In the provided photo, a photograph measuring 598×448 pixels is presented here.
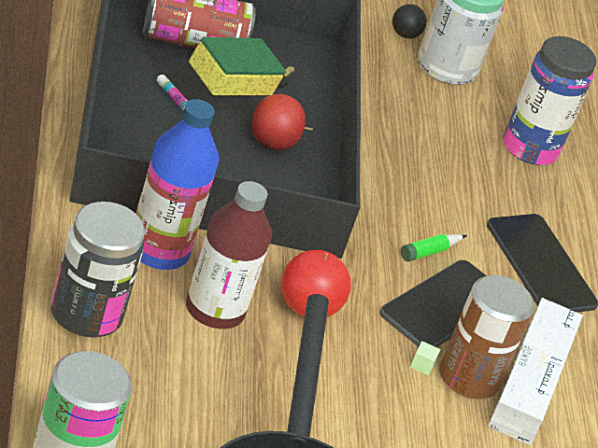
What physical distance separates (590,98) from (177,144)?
0.716 meters

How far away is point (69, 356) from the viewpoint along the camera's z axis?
80.11 inches

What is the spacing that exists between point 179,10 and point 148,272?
39.3cm

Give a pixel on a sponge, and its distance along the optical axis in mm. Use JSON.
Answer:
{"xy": [236, 66], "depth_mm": 2441}

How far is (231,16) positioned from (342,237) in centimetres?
34.4

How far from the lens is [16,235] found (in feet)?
10.620

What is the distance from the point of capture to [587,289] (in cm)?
246.1

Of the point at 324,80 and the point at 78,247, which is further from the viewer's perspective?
the point at 324,80

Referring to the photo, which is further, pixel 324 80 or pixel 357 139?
pixel 324 80

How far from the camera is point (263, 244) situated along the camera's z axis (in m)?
2.214

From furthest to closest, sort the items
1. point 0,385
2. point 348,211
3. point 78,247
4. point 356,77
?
point 0,385 → point 356,77 → point 348,211 → point 78,247

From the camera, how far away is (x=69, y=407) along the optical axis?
6.566 feet

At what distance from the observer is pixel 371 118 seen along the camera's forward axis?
2610 millimetres

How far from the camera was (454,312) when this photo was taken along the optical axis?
2.375 metres

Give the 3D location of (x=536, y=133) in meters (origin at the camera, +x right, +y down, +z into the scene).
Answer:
(0.277, -0.106, 2.586)

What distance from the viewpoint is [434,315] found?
2.363 metres

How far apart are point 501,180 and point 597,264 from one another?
0.158 metres

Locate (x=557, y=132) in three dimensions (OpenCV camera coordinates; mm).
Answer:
(300, -107, 2585)
